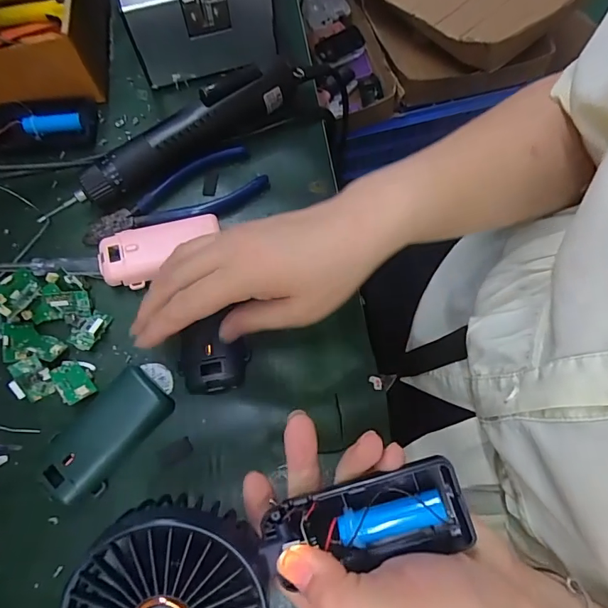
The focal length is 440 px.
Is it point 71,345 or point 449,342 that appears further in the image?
point 449,342

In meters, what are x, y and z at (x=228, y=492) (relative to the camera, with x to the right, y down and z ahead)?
(-0.053, 0.133, 0.312)

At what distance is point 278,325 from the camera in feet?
0.913

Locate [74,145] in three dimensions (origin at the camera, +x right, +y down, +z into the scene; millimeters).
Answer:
(-199, -137, 383)

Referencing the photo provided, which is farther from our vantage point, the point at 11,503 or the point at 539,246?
the point at 539,246

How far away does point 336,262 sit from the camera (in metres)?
0.266

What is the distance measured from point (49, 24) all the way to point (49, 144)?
0.124 meters

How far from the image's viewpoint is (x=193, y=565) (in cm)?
18.8

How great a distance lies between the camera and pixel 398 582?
0.187 metres

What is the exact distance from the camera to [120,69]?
42.5 centimetres

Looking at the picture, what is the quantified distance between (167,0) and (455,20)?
756 mm

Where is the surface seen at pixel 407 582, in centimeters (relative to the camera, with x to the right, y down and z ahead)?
(4.4, 11.8, 18.7)

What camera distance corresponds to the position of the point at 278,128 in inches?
15.48

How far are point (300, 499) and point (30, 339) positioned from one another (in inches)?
9.28

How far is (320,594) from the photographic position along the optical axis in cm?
18.3

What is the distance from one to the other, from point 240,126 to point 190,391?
226 millimetres

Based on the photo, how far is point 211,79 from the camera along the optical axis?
1.371ft

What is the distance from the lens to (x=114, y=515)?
0.287m

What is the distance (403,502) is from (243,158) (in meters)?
0.300

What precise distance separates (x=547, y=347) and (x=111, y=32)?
0.478 meters

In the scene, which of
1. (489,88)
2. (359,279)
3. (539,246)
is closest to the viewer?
(359,279)

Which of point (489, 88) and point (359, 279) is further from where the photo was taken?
point (489, 88)

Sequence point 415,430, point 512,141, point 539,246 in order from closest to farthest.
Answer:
point 512,141 → point 539,246 → point 415,430
